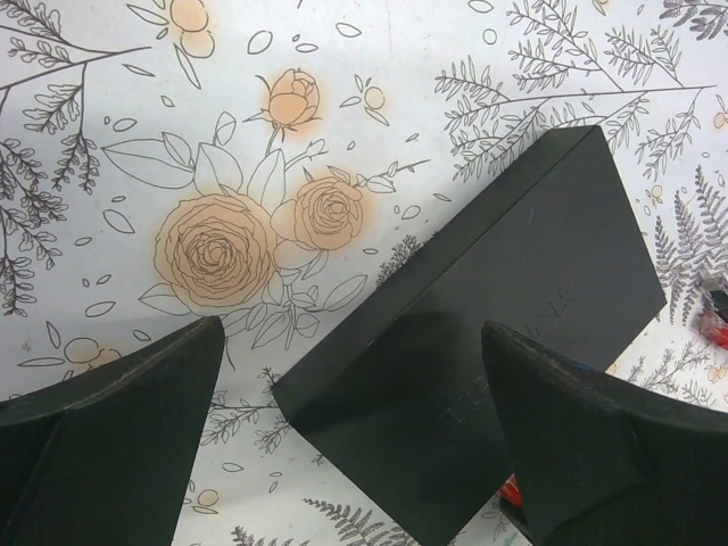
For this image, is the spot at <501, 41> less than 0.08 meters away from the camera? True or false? false
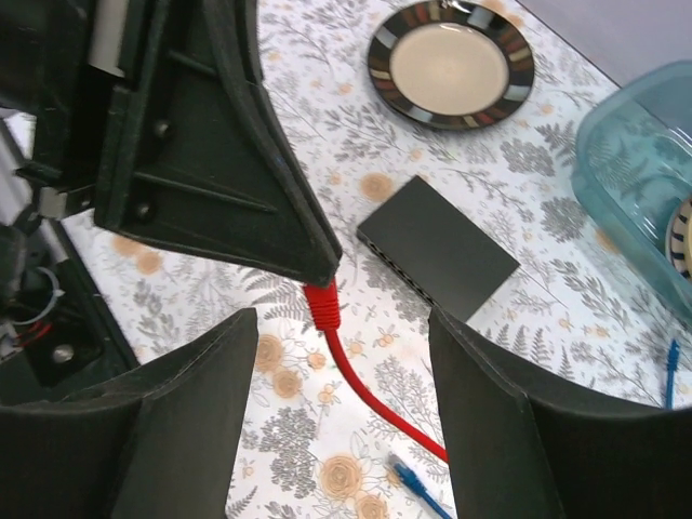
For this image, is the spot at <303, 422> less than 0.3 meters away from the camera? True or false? false
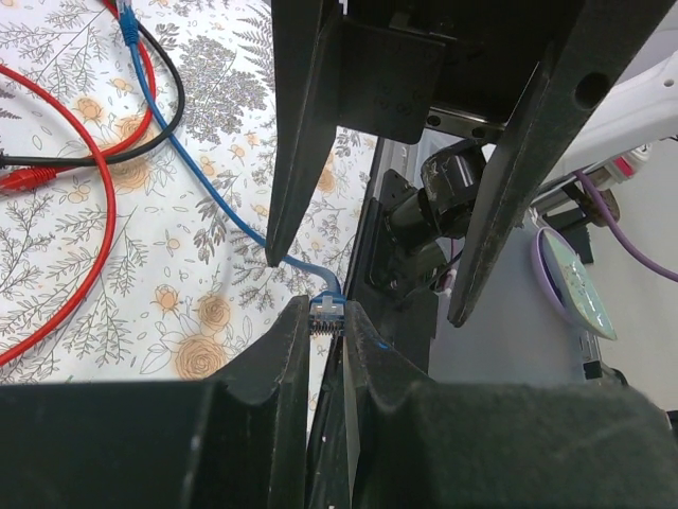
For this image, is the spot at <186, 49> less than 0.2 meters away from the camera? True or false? false
